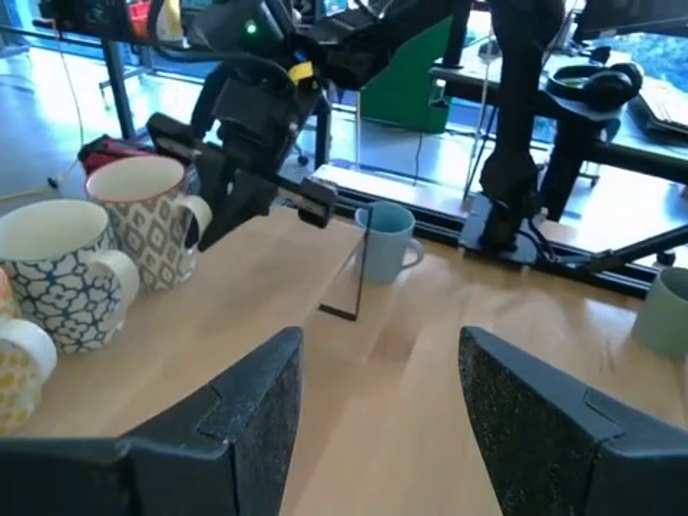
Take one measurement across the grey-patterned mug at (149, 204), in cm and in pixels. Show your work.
Real span ≈ 12.3 cm
Edge pixels: (122, 159), (191, 271)
Span in the image = √((191 − 122)² + (271 − 159)²) = 132 px
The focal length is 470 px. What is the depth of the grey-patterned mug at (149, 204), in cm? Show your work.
Depth = focal length × real span / span in the image = 470 × 12.3 / 132 = 43.8 cm
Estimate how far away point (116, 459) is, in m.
0.035
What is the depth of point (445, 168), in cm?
309.4
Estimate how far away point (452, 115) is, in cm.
363.0
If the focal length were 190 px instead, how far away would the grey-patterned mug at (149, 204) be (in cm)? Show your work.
Depth = focal length × real span / span in the image = 190 × 12.3 / 132 = 17.7 cm
